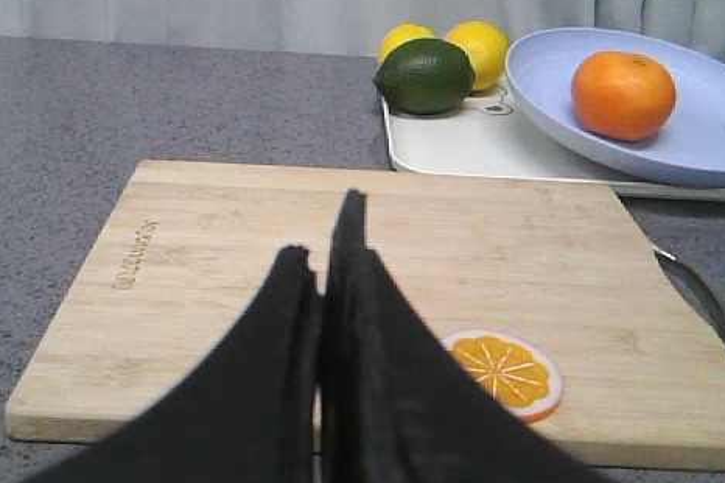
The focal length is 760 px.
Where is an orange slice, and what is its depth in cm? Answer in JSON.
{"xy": [506, 365], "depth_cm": 35.2}
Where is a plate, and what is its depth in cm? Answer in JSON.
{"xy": [710, 144], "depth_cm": 62.0}
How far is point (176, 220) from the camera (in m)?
0.462
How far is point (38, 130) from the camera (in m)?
0.615
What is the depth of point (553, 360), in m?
0.364
